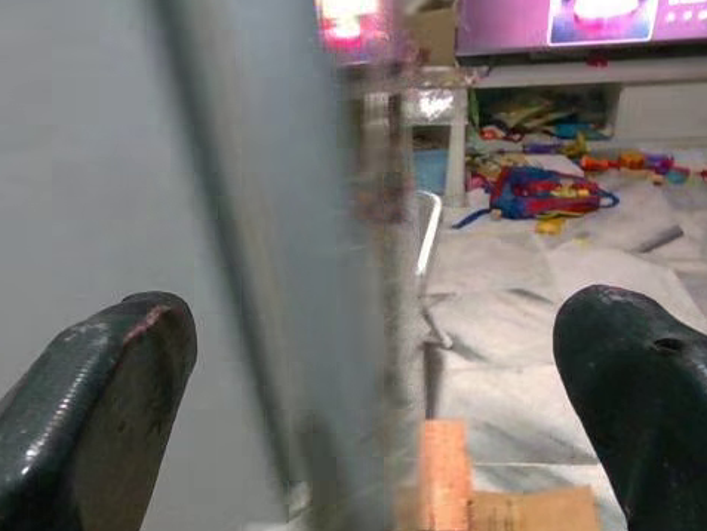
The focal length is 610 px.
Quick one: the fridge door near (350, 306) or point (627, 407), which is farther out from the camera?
The fridge door near (350, 306)
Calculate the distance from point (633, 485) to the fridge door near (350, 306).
Roughly 13.0 centimeters
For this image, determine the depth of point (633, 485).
Roughly 7.9 centimeters
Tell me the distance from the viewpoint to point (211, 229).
Roughly 18.6 centimeters
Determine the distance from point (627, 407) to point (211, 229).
Roughly 13.6 centimeters
